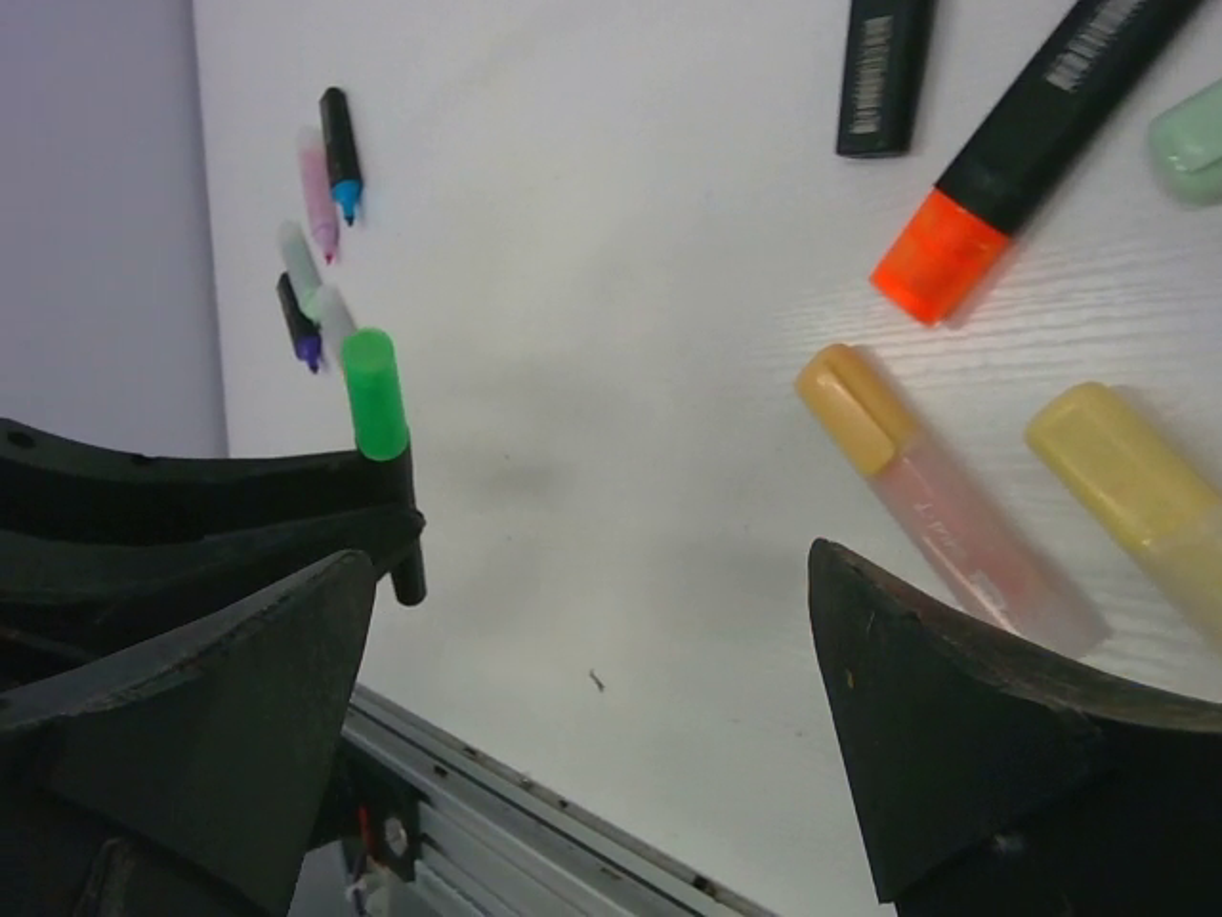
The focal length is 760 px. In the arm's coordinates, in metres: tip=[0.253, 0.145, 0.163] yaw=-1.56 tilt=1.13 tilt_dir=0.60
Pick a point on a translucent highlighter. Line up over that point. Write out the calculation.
Translucent highlighter: at (1003, 583)
Where the gripper would land: (904, 517)
Gap right in the image ≈ 0.028 m
Gap up in the image ≈ -0.017 m
Image right, in the arm's axes = (cos(yaw), sin(yaw)) = (cos(-1.56), sin(-1.56)) = (0.011, -1.000)
Image up, in the arm's axes = (-sin(yaw), cos(yaw)) = (1.000, 0.011)
Move = gap right × image right + gap up × image up = 0.028 × (0.011, -1.000) + (-0.017) × (1.000, 0.011) = (-0.017, -0.028) m
Target = tip + move = (0.253, 0.145) + (-0.017, -0.028) = (0.236, 0.117) m
Distance to move = √((-0.017)² + (-0.028)²) = 0.033 m
Already lined up (within 0.02 m)? 0.033 ≥ 0.02, so no
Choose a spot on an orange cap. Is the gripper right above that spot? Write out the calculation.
Orange cap: at (948, 247)
Where the gripper would land: (904, 517)
Gap right in the image ≈ 0.017 m
Gap up in the image ≈ 0.077 m
Image right, in the arm's axes = (cos(yaw), sin(yaw)) = (cos(-1.56), sin(-1.56)) = (0.011, -1.000)
Image up, in the arm's axes = (-sin(yaw), cos(yaw)) = (1.000, 0.011)
Move = gap right × image right + gap up × image up = 0.017 × (0.011, -1.000) + 0.077 × (1.000, 0.011) = (0.077, -0.016) m
Target = tip + move = (0.253, 0.145) + (0.077, -0.016) = (0.330, 0.129) m
Distance to move = √(0.077² + (-0.016)²) = 0.079 m
Lined up (within 0.02 m)? 0.079 ≥ 0.02, so no
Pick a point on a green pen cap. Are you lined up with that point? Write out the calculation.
Green pen cap: at (375, 396)
Where the gripper would land: (904, 517)
Gap right in the image ≈ -0.097 m
Gap up in the image ≈ 0.038 m
Image right, in the arm's axes = (cos(yaw), sin(yaw)) = (cos(-1.56), sin(-1.56)) = (0.011, -1.000)
Image up, in the arm's axes = (-sin(yaw), cos(yaw)) = (1.000, 0.011)
Move = gap right × image right + gap up × image up = -0.097 × (0.011, -1.000) + 0.038 × (1.000, 0.011) = (0.037, 0.097) m
Target = tip + move = (0.253, 0.145) + (0.037, 0.097) = (0.290, 0.242) m
Distance to move = √(0.037² + 0.097²) = 0.104 m
Lined up (within 0.02 m)? 0.104 ≥ 0.02, so no
